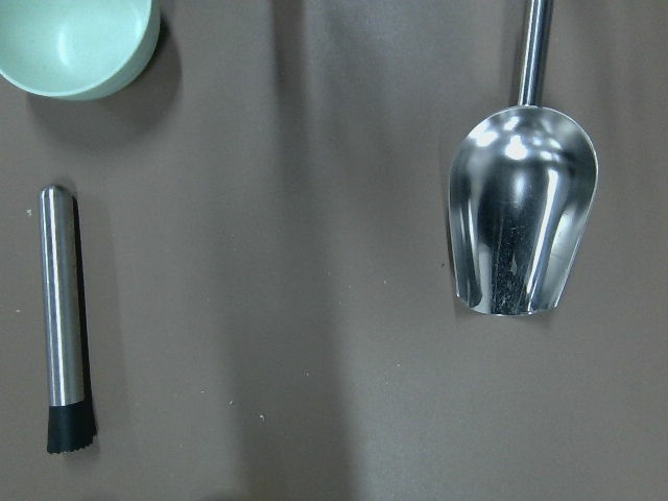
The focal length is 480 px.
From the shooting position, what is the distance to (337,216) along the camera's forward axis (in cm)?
37.3

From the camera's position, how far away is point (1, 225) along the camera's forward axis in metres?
0.401

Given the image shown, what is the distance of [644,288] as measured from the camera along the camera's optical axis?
0.347 meters

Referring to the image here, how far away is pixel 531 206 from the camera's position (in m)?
0.328

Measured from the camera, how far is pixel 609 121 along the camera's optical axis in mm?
354

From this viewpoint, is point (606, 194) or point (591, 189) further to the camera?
point (606, 194)

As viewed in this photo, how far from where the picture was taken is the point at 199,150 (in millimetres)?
386

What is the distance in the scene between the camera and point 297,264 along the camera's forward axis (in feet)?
1.228

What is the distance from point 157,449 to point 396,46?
366 millimetres

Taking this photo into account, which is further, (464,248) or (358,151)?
(358,151)

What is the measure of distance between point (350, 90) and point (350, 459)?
0.283 metres

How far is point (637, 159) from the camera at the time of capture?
0.351 meters

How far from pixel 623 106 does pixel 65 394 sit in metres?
0.470

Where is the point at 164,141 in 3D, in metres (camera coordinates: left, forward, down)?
(0.138, 0.389, -0.087)

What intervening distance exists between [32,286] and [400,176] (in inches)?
12.27

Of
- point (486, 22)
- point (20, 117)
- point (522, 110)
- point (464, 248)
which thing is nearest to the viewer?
point (522, 110)

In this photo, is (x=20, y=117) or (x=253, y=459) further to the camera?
(x=20, y=117)

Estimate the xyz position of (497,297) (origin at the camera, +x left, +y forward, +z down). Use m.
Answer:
(-0.115, 0.342, 0.035)

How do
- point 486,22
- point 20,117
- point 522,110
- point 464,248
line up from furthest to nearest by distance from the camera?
point 20,117, point 486,22, point 464,248, point 522,110

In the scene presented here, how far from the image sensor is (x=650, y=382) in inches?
13.55

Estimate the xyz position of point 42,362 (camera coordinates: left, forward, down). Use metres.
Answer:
(0.239, 0.393, 0.093)

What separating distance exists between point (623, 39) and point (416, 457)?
13.62 inches

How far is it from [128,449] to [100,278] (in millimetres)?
138
